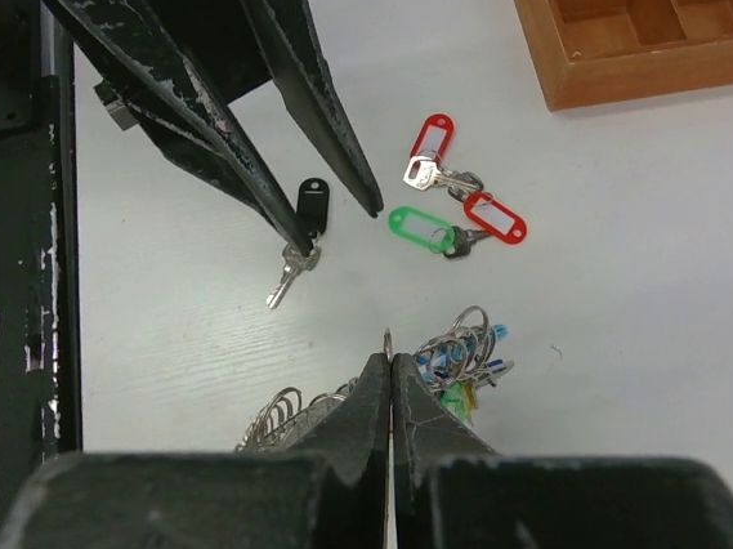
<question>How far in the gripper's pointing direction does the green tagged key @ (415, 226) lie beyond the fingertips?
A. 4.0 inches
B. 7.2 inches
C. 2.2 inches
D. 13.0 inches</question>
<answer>B.</answer>
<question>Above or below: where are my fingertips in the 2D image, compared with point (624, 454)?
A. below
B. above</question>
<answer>B.</answer>
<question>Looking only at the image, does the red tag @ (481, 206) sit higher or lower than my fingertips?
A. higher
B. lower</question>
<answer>A.</answer>
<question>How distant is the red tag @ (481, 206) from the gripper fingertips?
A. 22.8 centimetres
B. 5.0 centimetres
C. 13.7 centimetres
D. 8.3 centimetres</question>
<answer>A.</answer>
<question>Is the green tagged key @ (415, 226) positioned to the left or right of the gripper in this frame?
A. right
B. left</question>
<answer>A.</answer>
